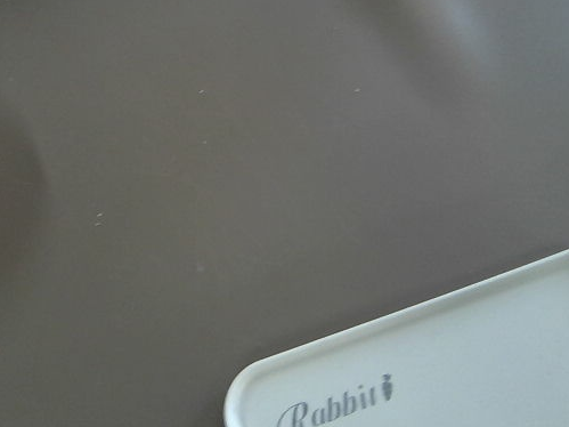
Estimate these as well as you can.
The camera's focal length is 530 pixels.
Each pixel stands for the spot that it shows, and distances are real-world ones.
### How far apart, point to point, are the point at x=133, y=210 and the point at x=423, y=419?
25.2 cm

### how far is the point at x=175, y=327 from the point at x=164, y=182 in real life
10.8 cm

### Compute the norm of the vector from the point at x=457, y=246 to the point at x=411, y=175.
6.3 cm

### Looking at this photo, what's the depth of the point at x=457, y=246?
40.4 cm

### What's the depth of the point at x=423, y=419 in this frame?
37.1 cm

